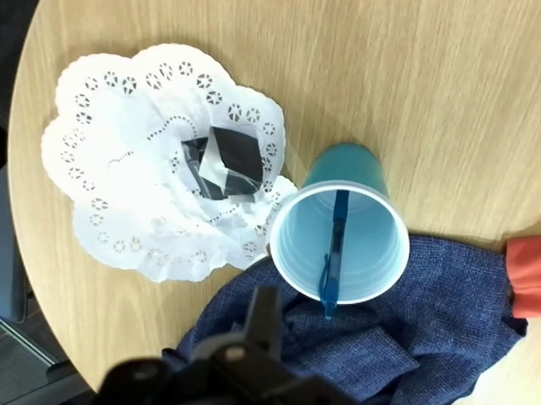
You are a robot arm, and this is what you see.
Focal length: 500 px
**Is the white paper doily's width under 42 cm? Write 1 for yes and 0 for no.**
1

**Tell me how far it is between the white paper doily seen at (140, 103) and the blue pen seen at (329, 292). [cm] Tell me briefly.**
I get 22.2 cm.

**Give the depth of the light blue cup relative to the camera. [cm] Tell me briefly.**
Somewhere near 36.3 cm.

